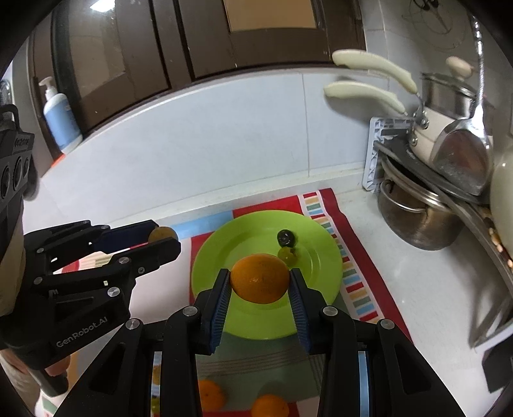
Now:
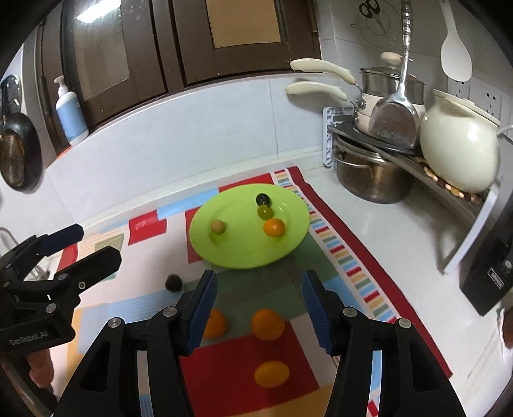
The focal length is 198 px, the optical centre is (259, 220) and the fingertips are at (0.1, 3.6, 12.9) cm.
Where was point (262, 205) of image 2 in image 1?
[284, 247]
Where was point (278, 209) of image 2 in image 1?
[303, 251]
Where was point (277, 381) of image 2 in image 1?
out of view
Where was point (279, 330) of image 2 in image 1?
[283, 416]
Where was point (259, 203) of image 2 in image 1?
[281, 244]
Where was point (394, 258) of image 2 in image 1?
[426, 323]
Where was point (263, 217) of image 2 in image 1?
[284, 262]
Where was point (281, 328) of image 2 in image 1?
[286, 414]
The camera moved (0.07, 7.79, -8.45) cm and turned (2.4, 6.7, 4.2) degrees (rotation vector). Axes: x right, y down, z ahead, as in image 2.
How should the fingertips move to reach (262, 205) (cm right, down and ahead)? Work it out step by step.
In image 1: (284, 247)
Lens distortion: small
Corrected for the turn = (284, 247) rotated by (-2.4, -6.7, -4.2) degrees = (263, 254)
Parallax in y = 254 - 205 = 49 px
Pixels from centre = 254 - 220 = 34 px
Depth = (focal length * move down - pixels from centre * move ahead) / parallax = (198 * 7.79 - 34 * (-8.45)) / 49 = (1542.42 - (-287.3)) / 49 = 1829.72 / 49 = 37.3 cm
Right of the camera = (x - centre x) * depth / focal length = (262 - 259) * 37.3 / 198 = 0.6 cm
Down from the camera = (y - centre y) * depth / focal length = (205 - 220) * 37.3 / 198 = -2.8 cm
Offset = (right, down, depth) - fingertips = (0.6, -2.8, 37.3) - (0.1, 3.6, 12.9) = (0.5, -6.4, 24.4) cm
Between the fingers? no
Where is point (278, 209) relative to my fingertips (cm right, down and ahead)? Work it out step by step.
In image 1: (303, 251)
Lens distortion: small
Corrected for the turn = (303, 251) rotated by (-2.4, -6.7, -4.2) degrees = (282, 256)
Parallax in y = 256 - 209 = 47 px
Pixels from centre = 256 - 220 = 36 px
Depth = (focal length * move down - pixels from centre * move ahead) / parallax = (198 * 7.79 - 36 * (-8.45)) / 47 = (1542.42 - (-304.2)) / 47 = 1846.62 / 47 = 39.3 cm
Right of the camera = (x - centre x) * depth / focal length = (278 - 259) * 39.3 / 198 = 3.8 cm
Down from the camera = (y - centre y) * depth / focal length = (209 - 220) * 39.3 / 198 = -2.2 cm
Offset = (right, down, depth) - fingertips = (3.8, -2.2, 39.3) - (0.1, 3.6, 12.9) = (3.7, -5.8, 26.4) cm
Between the fingers? no
